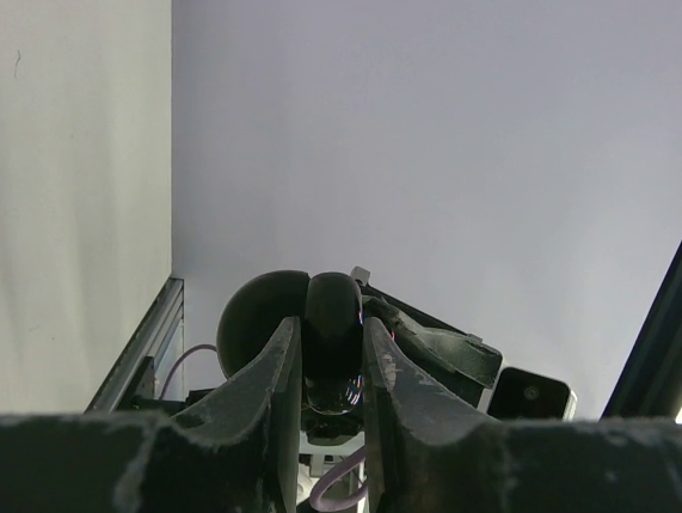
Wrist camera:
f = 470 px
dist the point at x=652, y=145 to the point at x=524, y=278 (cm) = 30.2
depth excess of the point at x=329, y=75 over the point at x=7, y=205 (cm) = 41.3
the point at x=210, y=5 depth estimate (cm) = 65.2
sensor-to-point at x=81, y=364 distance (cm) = 42.7
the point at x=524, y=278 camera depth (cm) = 85.5
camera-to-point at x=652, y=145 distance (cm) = 77.7
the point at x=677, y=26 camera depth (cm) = 70.8
